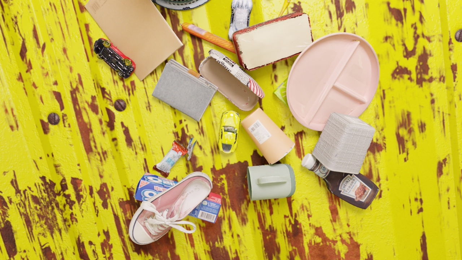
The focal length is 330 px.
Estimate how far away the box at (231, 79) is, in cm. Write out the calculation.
Edges: (205, 57), (256, 103)
Real size ≈ 15.7 cm
Size in pixels = √((256 - 205)² + (103 - 57)²) = 69 px
Distance = focal length × real size / size in pixels = 330 × 15.7 / 69 = 75.1 cm
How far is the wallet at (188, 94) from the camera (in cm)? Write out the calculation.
Edges: (160, 75), (209, 103)
Real size ≈ 13.3 cm
Size in pixels = √((209 - 160)² + (103 - 75)²) = 56 px
Distance = focal length × real size / size in pixels = 330 × 13.3 / 56 = 78.4 cm
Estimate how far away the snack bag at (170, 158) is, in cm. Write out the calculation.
Edges: (182, 145), (160, 173)
Real size ≈ 8.6 cm
Size in pixels = √((182 - 160)² + (173 - 145)²) = 36 px
Distance = focal length × real size / size in pixels = 330 × 8.6 / 36 = 78.8 cm
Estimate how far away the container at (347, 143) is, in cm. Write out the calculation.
Edges: (354, 116), (332, 170)
Real size ≈ 13.5 cm
Size in pixels = √((354 - 332)² + (170 - 116)²) = 58 px
Distance = focal length × real size / size in pixels = 330 × 13.5 / 58 = 76.8 cm
